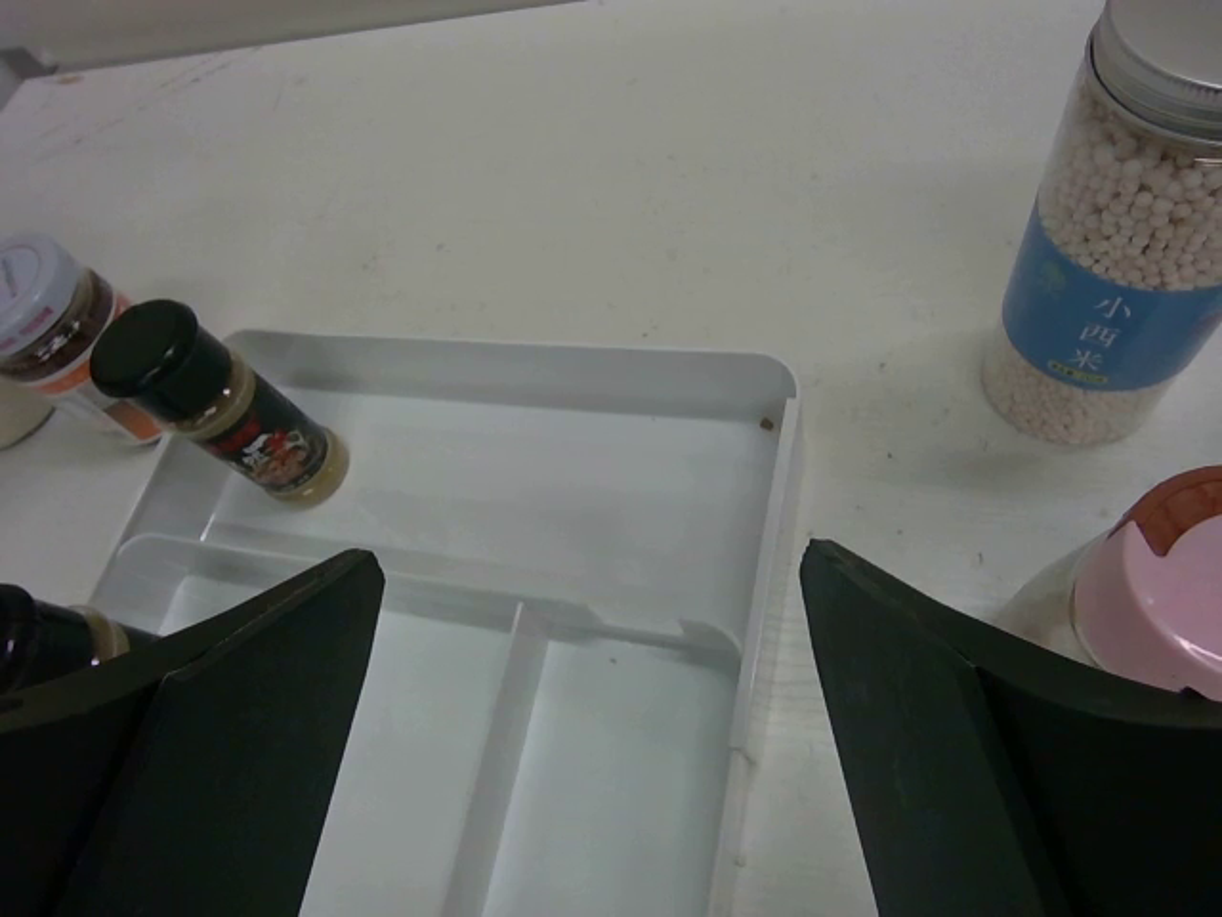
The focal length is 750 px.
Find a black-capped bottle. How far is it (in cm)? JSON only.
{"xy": [159, 362], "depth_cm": 25.2}
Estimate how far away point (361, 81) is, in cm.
49.1
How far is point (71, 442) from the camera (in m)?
0.40
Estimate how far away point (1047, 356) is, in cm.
23.6
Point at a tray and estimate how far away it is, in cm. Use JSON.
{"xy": [569, 511], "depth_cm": 30.7}
